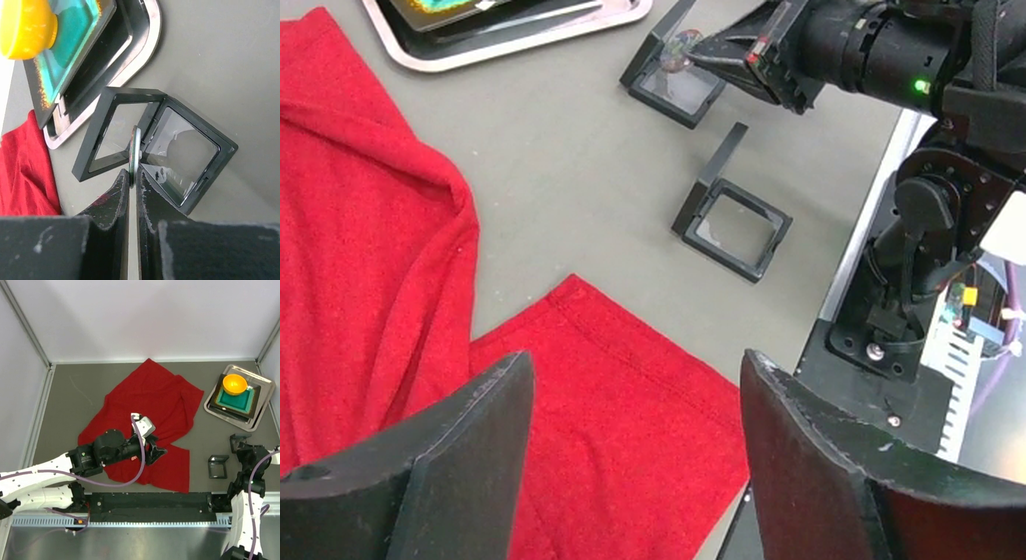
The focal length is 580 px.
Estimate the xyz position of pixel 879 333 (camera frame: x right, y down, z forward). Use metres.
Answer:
(0.171, 0.041, 0.442)

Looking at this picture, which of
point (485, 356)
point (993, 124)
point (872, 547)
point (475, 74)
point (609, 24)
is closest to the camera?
point (872, 547)

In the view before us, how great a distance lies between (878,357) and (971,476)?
0.384 meters

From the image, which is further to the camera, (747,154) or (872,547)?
(747,154)

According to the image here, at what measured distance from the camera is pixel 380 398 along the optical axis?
349 mm

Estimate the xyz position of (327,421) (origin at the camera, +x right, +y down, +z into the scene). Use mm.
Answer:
(-199, 87, 340)

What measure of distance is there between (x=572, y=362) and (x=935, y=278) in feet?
0.879

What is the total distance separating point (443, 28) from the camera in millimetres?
510

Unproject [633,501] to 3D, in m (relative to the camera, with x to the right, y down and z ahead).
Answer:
(-0.013, 0.141, 0.362)

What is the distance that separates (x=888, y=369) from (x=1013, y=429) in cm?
10.4

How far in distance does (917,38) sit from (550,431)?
0.330 metres

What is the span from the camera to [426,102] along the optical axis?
47.7 centimetres

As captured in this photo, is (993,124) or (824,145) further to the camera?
(824,145)

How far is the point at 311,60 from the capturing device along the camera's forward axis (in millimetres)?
464

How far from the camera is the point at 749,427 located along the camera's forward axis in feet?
0.441

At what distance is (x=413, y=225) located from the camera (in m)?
0.418

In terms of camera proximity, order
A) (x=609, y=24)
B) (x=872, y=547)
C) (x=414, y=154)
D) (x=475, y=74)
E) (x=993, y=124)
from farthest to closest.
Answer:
(x=609, y=24) → (x=475, y=74) → (x=414, y=154) → (x=993, y=124) → (x=872, y=547)

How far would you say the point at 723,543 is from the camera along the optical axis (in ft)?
1.194

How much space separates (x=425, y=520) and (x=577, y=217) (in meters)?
0.389

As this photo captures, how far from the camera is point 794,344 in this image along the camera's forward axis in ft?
1.440

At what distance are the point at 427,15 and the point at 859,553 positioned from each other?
54.8 centimetres

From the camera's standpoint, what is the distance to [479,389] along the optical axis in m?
0.112

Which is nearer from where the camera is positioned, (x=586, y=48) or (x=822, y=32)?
(x=822, y=32)
